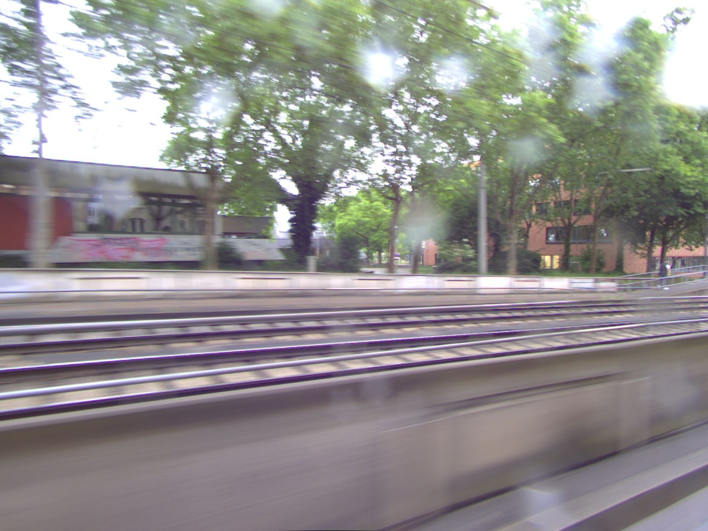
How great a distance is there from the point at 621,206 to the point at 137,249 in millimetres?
34752

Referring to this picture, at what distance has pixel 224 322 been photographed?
9.82 metres

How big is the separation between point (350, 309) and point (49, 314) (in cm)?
734

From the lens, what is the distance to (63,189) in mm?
22977

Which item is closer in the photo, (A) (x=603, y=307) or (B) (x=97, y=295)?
(B) (x=97, y=295)

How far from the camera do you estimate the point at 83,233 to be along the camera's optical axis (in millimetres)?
21995

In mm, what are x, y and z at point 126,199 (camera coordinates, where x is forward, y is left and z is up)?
(23130, 12374, 3427)

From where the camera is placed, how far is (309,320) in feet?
35.7

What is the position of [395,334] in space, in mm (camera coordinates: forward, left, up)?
(9856, -921, -1502)

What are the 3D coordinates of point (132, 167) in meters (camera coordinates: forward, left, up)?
(23.02, 11.92, 5.05)

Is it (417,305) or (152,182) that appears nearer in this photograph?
(417,305)

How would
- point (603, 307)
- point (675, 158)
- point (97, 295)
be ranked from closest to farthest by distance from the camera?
point (97, 295) < point (603, 307) < point (675, 158)

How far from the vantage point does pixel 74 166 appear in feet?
70.5

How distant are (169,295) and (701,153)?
31814 millimetres

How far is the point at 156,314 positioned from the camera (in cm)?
981

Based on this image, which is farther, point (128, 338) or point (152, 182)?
point (152, 182)

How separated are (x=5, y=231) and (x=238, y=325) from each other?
17.7 metres

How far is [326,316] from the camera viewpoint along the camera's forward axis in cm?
1114

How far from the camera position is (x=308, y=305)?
41.3ft

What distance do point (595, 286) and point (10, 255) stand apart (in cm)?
2950

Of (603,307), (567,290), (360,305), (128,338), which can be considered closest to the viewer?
(128,338)

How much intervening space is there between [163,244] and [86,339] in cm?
1551

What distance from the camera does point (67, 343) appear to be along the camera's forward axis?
313 inches
